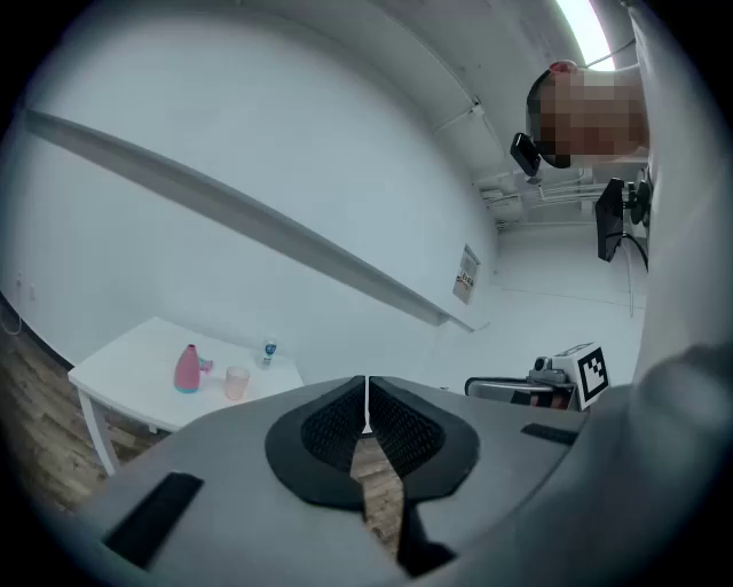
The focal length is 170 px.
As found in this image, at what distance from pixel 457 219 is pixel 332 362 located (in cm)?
170.0

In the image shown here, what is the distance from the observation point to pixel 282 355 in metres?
0.956

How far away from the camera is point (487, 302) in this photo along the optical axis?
2.028 metres

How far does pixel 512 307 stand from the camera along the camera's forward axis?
177.0 cm

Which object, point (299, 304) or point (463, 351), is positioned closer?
point (299, 304)

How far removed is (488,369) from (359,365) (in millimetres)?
1582

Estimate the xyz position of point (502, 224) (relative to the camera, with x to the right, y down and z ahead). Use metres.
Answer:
(1.923, -0.998, 2.011)

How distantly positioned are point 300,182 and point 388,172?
62.2 centimetres

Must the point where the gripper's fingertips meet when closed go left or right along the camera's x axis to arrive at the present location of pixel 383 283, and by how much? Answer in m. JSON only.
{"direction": "right", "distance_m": 0.109}

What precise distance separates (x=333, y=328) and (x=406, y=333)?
684 mm

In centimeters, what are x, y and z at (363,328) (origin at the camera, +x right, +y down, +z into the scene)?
(-3.0, 25.6, 125.4)

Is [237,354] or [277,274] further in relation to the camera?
[277,274]

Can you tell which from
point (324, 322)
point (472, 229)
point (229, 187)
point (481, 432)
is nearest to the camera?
point (481, 432)

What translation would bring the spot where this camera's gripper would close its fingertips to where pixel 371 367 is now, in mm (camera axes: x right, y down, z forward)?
(23, 542, 1220)

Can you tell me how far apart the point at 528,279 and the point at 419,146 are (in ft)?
6.589

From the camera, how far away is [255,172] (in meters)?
0.648

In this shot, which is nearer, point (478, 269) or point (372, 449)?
point (372, 449)

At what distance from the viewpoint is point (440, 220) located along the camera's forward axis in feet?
4.503

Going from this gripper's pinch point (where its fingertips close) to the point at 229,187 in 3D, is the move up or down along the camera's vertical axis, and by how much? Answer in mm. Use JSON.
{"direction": "up", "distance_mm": 551}

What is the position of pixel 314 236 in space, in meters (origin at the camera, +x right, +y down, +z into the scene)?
(-0.302, -0.323, 0.929)

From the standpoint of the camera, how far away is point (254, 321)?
86.4cm

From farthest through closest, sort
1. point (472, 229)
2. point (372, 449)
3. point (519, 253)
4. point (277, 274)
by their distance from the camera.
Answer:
point (519, 253) → point (472, 229) → point (372, 449) → point (277, 274)

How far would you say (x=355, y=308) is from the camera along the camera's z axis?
3.944 ft

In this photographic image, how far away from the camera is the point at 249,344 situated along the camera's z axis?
853mm

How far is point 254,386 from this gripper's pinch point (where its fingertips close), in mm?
714

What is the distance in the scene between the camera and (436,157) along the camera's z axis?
1.301 meters

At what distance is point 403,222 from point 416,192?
31.2cm
